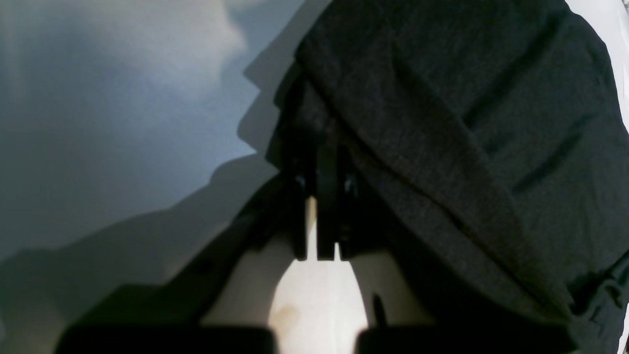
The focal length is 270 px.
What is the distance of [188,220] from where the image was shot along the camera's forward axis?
0.095 meters

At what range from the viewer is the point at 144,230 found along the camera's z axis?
0.292 feet

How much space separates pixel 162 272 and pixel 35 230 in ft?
0.121

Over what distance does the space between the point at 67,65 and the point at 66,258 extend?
5.9cm

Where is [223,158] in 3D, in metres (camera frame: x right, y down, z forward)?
(-0.036, -0.008, 0.101)

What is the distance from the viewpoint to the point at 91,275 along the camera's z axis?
0.082 metres

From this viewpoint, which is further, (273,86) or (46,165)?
(273,86)

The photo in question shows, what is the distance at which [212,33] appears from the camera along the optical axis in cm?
10.0

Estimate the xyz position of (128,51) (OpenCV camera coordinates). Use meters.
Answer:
(-0.063, -0.043, 0.088)

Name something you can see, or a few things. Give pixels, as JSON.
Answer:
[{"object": "t-shirt", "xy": [457, 148]}]

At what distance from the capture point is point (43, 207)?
77mm

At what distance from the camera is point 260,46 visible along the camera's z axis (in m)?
0.108

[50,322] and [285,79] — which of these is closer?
[50,322]

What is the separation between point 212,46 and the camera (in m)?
0.100

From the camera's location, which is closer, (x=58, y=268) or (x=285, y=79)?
(x=58, y=268)

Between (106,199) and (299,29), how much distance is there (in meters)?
0.099

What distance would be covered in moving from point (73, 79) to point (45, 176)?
3.0cm

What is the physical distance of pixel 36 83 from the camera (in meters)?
0.077
